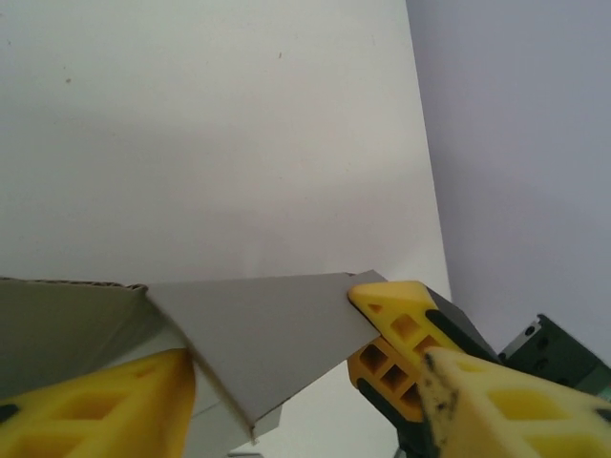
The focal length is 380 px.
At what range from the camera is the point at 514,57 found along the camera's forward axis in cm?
52.6

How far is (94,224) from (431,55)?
0.591m

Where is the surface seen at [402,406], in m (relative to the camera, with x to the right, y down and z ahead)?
(0.047, 0.083, 0.173)

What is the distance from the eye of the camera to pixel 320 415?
32.2cm

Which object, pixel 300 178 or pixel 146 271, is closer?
pixel 146 271

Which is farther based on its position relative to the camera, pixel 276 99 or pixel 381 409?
pixel 276 99

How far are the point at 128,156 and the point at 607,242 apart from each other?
0.604 m

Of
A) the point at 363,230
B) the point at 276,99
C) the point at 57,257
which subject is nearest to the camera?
the point at 57,257

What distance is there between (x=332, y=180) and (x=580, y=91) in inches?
14.98

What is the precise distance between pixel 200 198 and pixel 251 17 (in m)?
0.155

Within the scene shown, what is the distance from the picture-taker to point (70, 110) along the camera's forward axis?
0.176 m

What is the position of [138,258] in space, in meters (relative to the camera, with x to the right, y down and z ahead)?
(-0.087, 0.016, 0.199)

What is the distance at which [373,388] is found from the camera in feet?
0.592

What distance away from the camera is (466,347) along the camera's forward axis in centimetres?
16.6

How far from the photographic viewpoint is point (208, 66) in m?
0.248

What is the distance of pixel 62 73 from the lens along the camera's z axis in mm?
175

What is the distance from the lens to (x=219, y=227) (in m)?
0.247

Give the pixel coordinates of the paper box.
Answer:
[258,329]
